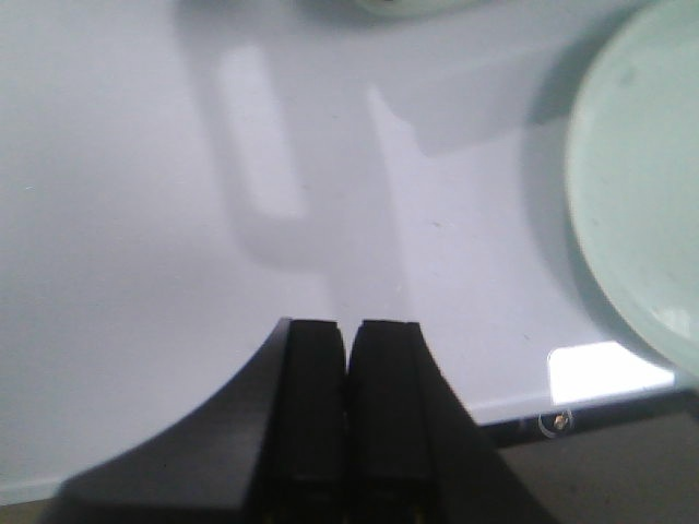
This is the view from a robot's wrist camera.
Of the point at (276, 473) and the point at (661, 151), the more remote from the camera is the point at (661, 151).
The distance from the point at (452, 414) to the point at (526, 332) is 197 millimeters.
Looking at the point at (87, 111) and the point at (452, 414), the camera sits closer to the point at (452, 414).
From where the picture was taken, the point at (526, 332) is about 265 millimeters away.
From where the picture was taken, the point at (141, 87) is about 286 millimeters away.
